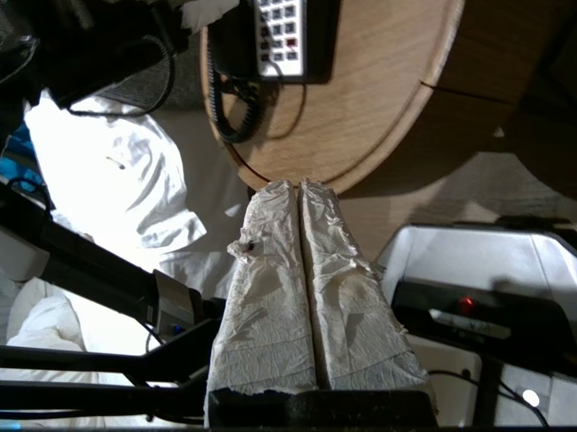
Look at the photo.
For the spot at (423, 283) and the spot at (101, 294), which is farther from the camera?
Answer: spot at (423, 283)
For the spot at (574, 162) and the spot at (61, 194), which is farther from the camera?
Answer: spot at (61, 194)
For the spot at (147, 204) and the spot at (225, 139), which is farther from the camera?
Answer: spot at (147, 204)
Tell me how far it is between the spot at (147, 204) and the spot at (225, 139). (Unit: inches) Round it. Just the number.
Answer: 14
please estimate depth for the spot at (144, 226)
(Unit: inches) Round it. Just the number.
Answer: 33
